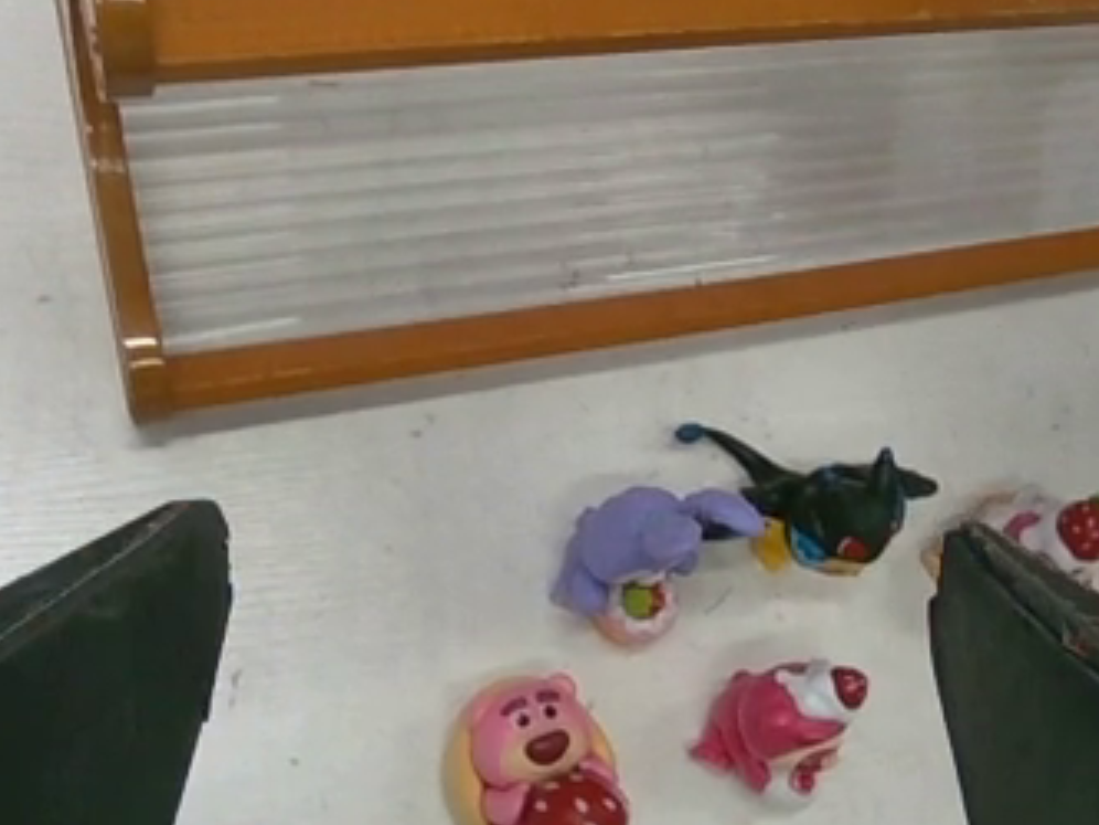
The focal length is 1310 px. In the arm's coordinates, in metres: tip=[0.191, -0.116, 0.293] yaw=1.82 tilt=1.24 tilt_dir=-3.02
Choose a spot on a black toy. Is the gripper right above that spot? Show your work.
Black toy: pixel (835, 518)
Where the gripper would land: (293, 721)
Error right in the picture ≈ 0.159 m
Error up in the picture ≈ 0.067 m
Picture right, in the arm's axes = (cos(yaw), sin(yaw)) = (cos(1.82), sin(1.82)) = (-0.247, 0.969)
Picture up, in the arm's axes = (-sin(yaw), cos(yaw)) = (-0.969, -0.247)
Move = error right × picture right + error up × picture up = 0.159 × (-0.247, 0.969) + 0.067 × (-0.969, -0.247) = (-0.104, 0.138) m
Goal = tip + move = (0.191, -0.116) + (-0.104, 0.138) = (0.087, 0.022) m
Length of the move = √((-0.104)² + 0.138²) = 0.173 m
Lined up (within 0.02 m)? 0.173 ≥ 0.02, so no
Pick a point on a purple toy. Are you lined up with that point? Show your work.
Purple toy: pixel (637, 541)
Where the gripper would land: (293, 721)
Error right in the picture ≈ 0.092 m
Error up in the picture ≈ 0.053 m
Picture right, in the arm's axes = (cos(yaw), sin(yaw)) = (cos(1.82), sin(1.82)) = (-0.247, 0.969)
Picture up, in the arm's axes = (-sin(yaw), cos(yaw)) = (-0.969, -0.247)
Move = error right × picture right + error up × picture up = 0.092 × (-0.247, 0.969) + 0.053 × (-0.969, -0.247) = (-0.074, 0.076) m
Goal = tip + move = (0.191, -0.116) + (-0.074, 0.076) = (0.117, -0.040) m
Length of the move = √((-0.074)² + 0.076²) = 0.106 m
Lined up (within 0.02 m)? 0.106 ≥ 0.02, so no
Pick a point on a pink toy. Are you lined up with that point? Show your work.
Pink toy: pixel (776, 723)
Where the gripper would land: (293, 721)
Error right in the picture ≈ 0.141 m
Error up in the picture ≈ 0.001 m
Picture right, in the arm's axes = (cos(yaw), sin(yaw)) = (cos(1.82), sin(1.82)) = (-0.247, 0.969)
Picture up, in the arm's axes = (-sin(yaw), cos(yaw)) = (-0.969, -0.247)
Move = error right × picture right + error up × picture up = 0.141 × (-0.247, 0.969) + 0.001 × (-0.969, -0.247) = (-0.036, 0.136) m
Goal = tip + move = (0.191, -0.116) + (-0.036, 0.136) = (0.155, 0.020) m
Length of the move = √((-0.036)² + 0.136²) = 0.141 m
Lined up (within 0.02 m)? 0.141 ≥ 0.02, so no
